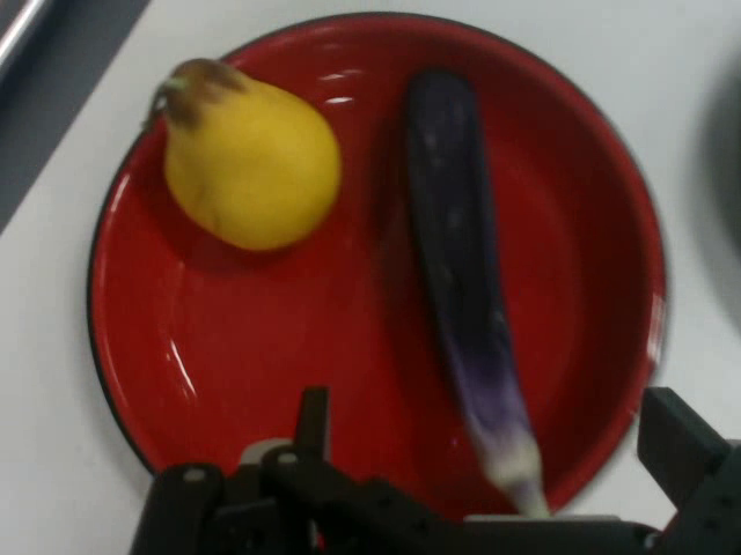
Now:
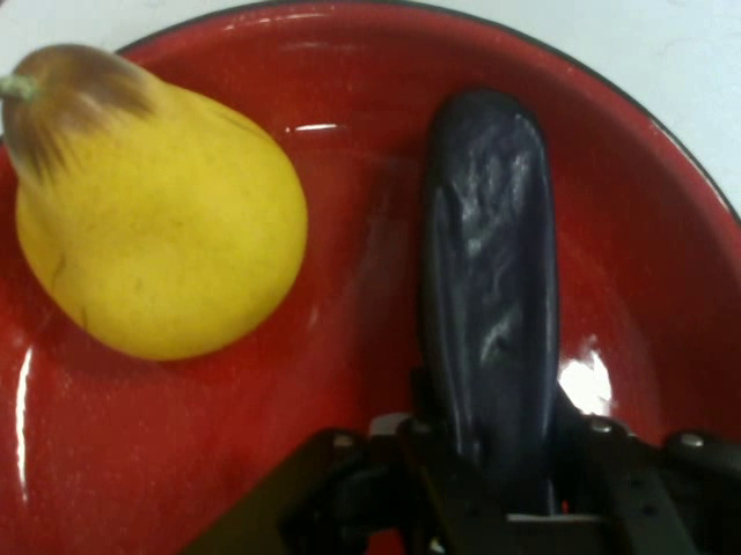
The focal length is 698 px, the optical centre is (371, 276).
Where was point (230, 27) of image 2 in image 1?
[287, 31]
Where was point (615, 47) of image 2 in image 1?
[547, 18]
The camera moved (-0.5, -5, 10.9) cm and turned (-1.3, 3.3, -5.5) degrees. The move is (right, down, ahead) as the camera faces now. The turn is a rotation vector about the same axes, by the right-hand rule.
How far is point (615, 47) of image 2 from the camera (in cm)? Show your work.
Match in image 1: (547, 18)
Lens distortion: small
Without the rotation = (547, 18) rotated by (1.3, -3.3, 5.5) degrees = (531, 20)
Parallax in x = 531 - 615 = -84 px
Pixels from centre = 531 - 371 = 160 px
Depth = (focal length * move right - pixels from centre * move ahead) / parallax = (698 * (-0.5) - 160 * 10.9) / (-84) = (-349 - 1744) / (-84) = -2093 / (-84) = 24.9 cm
